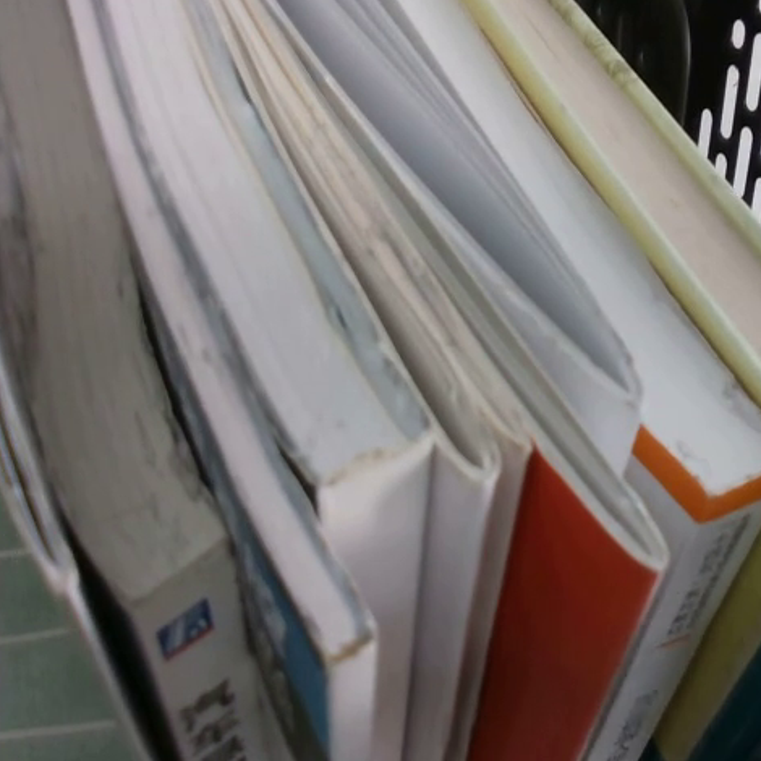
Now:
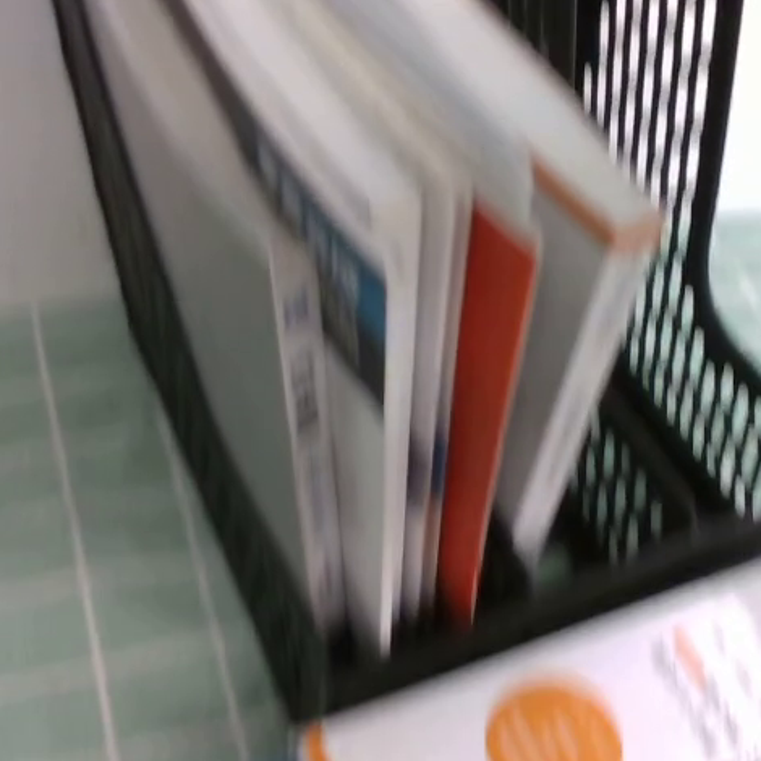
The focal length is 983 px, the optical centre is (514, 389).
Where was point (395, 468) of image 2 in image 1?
out of view
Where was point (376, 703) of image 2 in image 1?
out of view
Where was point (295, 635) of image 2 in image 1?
out of view
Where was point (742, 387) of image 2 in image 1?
out of view
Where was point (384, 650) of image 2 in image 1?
out of view
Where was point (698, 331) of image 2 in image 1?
out of view
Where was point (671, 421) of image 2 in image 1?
hidden
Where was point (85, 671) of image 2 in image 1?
out of view
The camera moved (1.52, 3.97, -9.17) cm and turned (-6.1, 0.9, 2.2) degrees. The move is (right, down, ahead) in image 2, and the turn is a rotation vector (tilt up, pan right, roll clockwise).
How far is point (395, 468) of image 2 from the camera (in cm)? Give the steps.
Match in image 1: out of view, so can't triangulate
Estimated depth ≈ 27.1 cm
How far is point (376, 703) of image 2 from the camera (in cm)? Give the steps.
Match in image 1: out of view, so can't triangulate
Estimated depth ≈ 35.5 cm
